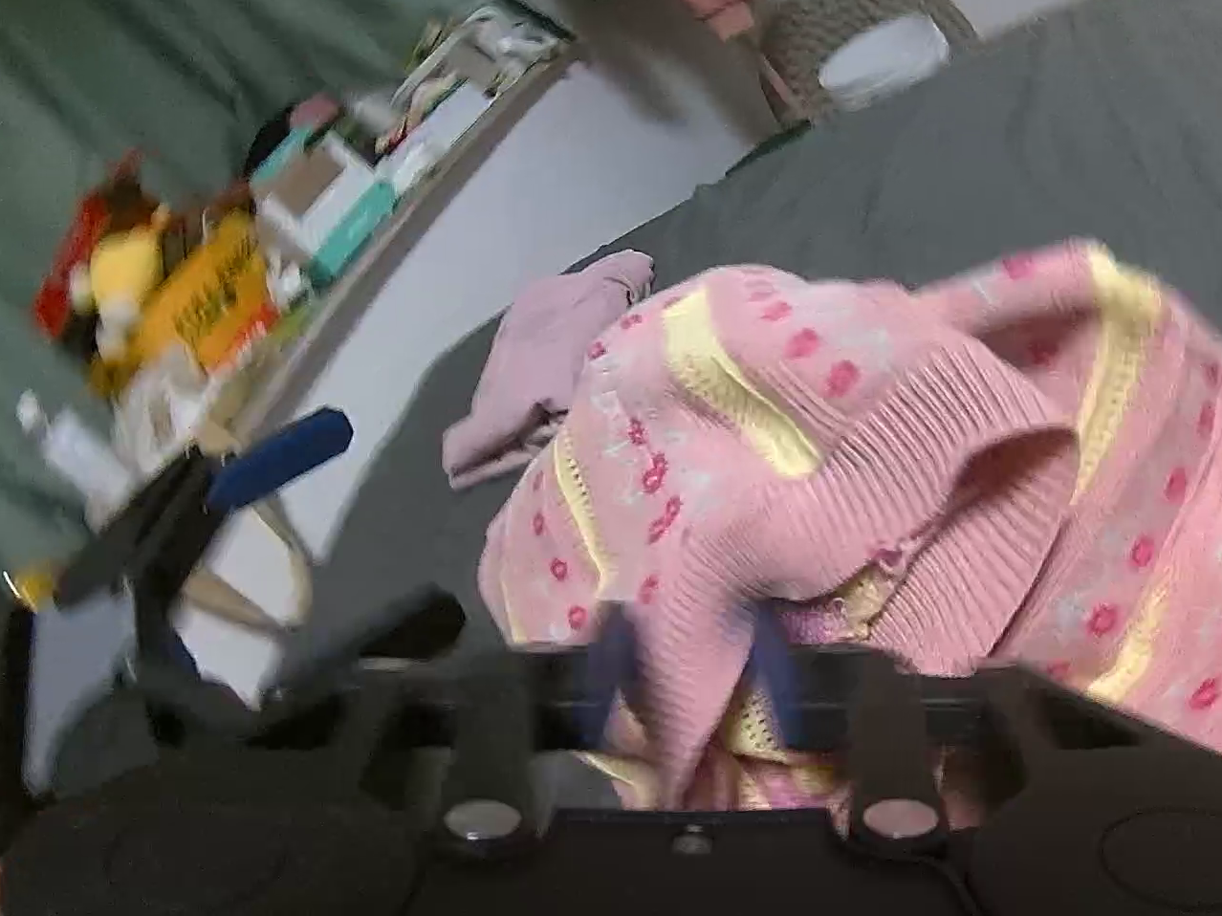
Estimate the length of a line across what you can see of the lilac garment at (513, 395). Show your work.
True size ≈ 19.7 cm
Opposite edges: (452, 487), (607, 255)
Size in the image = √((607 − 452)² + (487 − 255)²) = 279 px
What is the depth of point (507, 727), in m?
0.071
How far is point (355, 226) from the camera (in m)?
0.857
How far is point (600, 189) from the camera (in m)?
1.132
